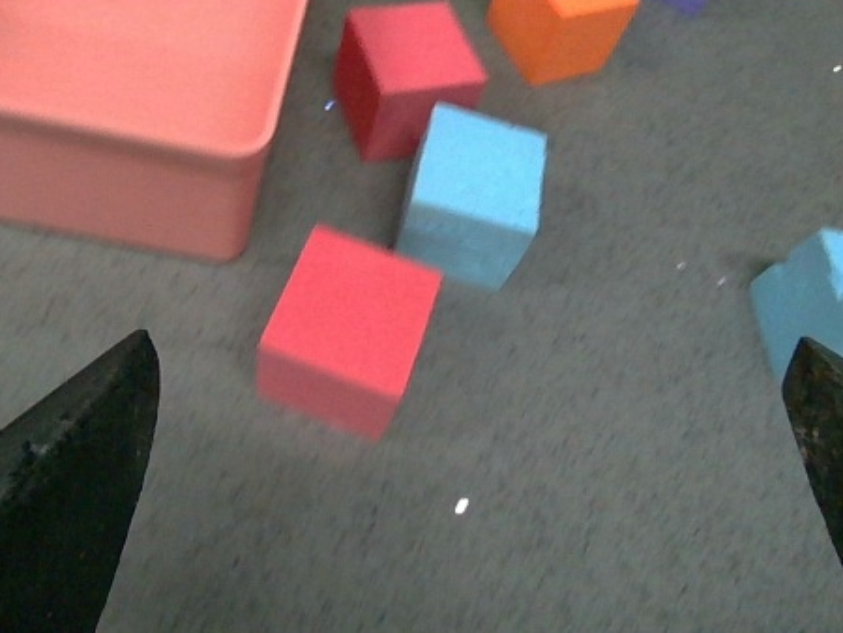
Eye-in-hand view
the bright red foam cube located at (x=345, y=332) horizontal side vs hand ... Left
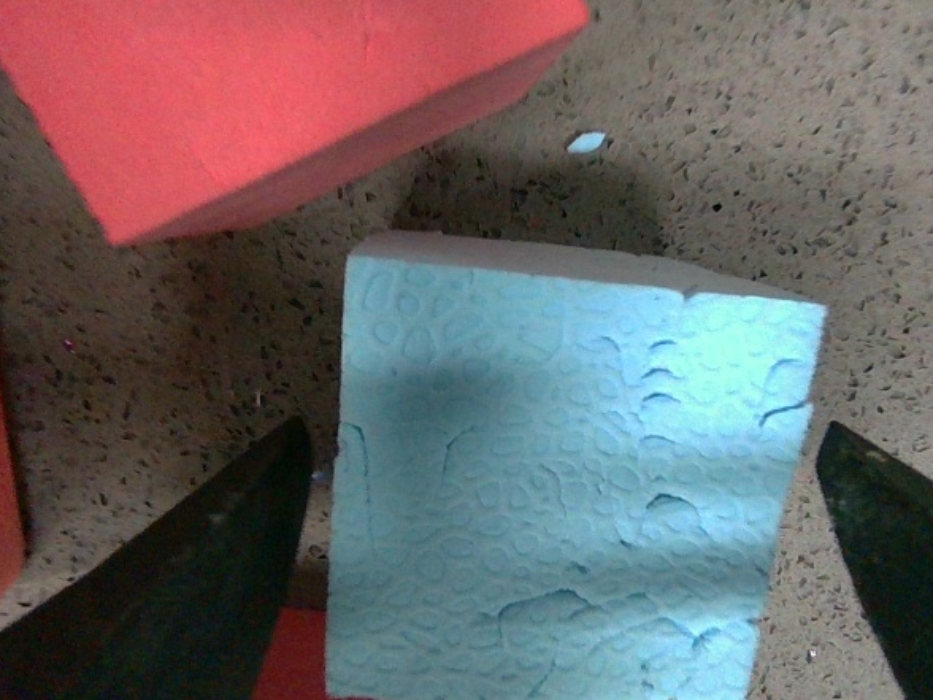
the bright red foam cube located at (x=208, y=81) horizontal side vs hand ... Left
